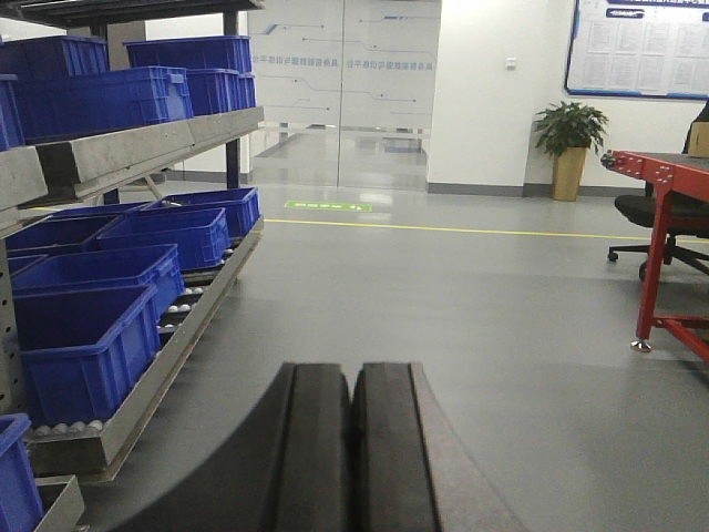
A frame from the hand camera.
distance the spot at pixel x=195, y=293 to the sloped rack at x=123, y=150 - 2.6 feet
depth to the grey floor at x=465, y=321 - 8.2 feet
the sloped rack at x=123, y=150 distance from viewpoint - 3.7 feet
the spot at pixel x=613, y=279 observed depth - 10.4 feet
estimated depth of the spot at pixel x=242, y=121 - 7.2 feet
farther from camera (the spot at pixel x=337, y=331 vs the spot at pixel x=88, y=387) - the spot at pixel x=337, y=331
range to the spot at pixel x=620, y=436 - 5.6 feet
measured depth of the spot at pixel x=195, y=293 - 6.0 feet
